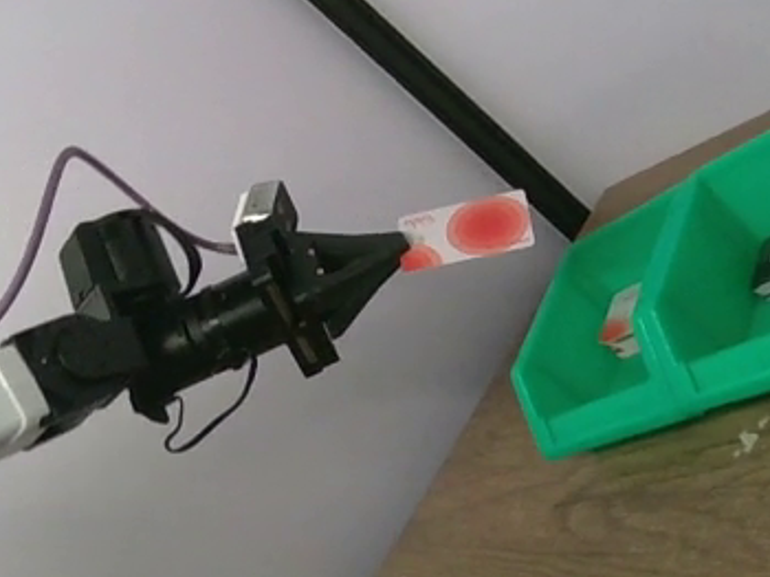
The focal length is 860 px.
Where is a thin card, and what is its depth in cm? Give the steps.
Position in the image: (493, 225)
Opposite edges: (411, 242), (532, 216)
Apparent size = √((532 − 411)² + (242 − 216)²) = 124 px
Physical size ≈ 7.8 cm
Distance from the camera = focal length × physical size ÷ apparent size = 860 × 7.8 ÷ 124 = 54.1 cm
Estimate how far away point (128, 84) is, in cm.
83.9
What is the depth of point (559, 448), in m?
0.605
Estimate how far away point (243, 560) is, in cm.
80.6
